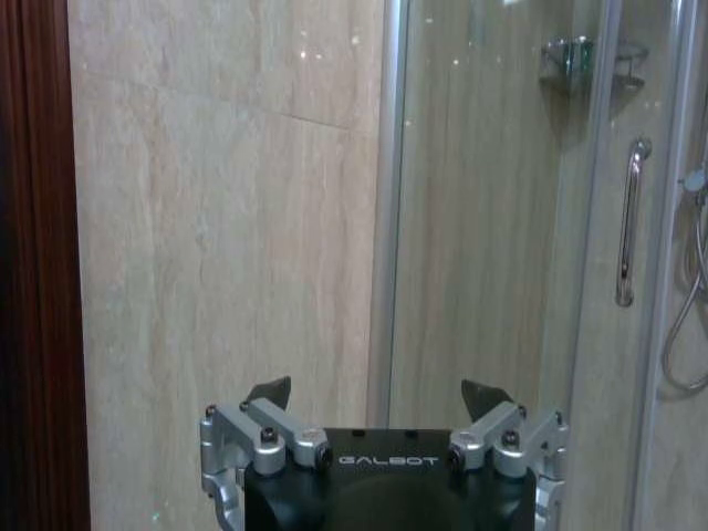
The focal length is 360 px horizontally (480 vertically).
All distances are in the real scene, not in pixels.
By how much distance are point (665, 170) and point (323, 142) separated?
50.1 cm

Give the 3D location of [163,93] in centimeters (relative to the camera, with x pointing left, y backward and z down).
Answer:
(27.2, -49.8, -18.1)

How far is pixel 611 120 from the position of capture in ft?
1.715

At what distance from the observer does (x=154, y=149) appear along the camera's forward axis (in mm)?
498

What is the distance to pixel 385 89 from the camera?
2.330ft

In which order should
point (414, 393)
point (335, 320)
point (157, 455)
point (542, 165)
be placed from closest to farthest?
1. point (157, 455)
2. point (542, 165)
3. point (335, 320)
4. point (414, 393)

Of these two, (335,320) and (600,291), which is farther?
(335,320)

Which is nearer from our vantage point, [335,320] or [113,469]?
[113,469]

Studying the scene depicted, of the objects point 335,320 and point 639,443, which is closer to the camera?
point 639,443

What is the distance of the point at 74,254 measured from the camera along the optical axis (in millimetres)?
439

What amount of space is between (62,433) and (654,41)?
33.75 inches

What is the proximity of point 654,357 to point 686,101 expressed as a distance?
0.255m

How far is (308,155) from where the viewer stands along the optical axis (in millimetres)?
631

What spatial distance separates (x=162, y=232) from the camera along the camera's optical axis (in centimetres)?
51.4

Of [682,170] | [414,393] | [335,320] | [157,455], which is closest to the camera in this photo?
[682,170]

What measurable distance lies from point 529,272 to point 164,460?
2.041ft

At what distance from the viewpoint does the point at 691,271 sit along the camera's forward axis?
47.2 centimetres

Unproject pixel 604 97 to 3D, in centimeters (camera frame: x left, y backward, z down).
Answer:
(-35.6, -52.9, -18.6)

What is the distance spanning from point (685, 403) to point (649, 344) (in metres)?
0.067

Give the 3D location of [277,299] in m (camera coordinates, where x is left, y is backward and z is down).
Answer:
(0.143, -0.623, 0.040)

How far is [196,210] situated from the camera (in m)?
0.538

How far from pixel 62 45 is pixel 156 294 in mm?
247

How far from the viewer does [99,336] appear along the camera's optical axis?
1.580 feet
